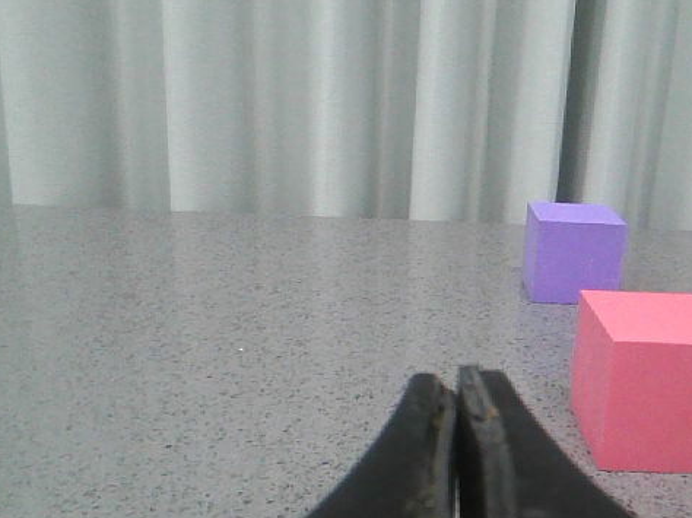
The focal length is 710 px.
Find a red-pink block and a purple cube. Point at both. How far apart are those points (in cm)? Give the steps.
Red-pink block: at (662, 362), depth ≈ 29.4 cm
Purple cube: at (574, 241), depth ≈ 49.2 cm
Difference across the image ≈ 5.4 cm
Depth difference = 49.2 - 29.4 = 19.8 cm
Straight-line distance = sqrt(difference across the image^2 + depth difference^2) = sqrt(5.4^2 + 19.8^2) = 20.5 cm
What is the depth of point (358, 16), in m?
0.682
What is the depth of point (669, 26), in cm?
71.7
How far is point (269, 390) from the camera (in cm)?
36.0
